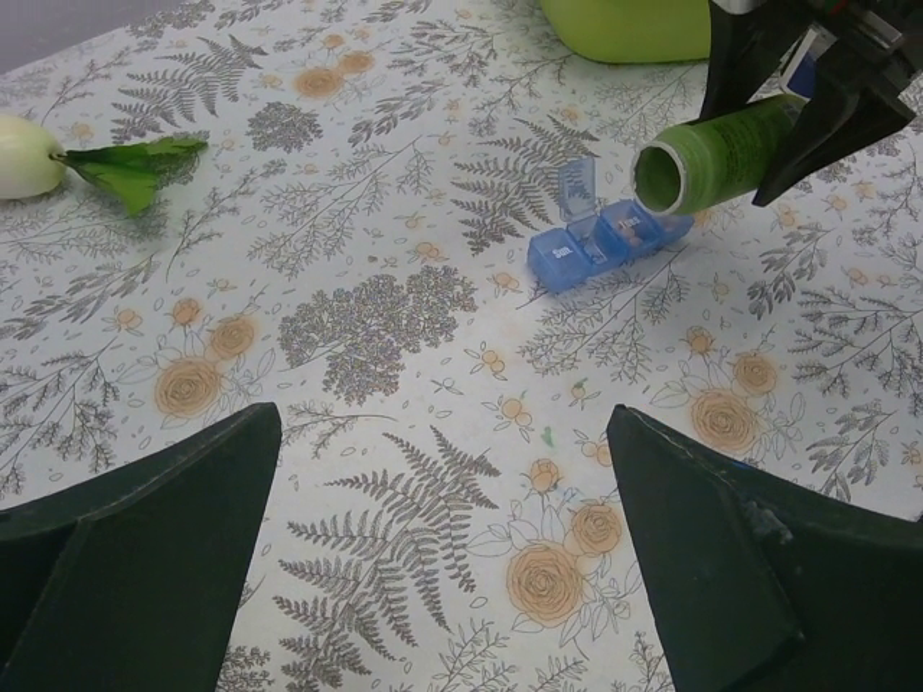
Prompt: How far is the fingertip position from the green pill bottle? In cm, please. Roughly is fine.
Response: 22 centimetres.

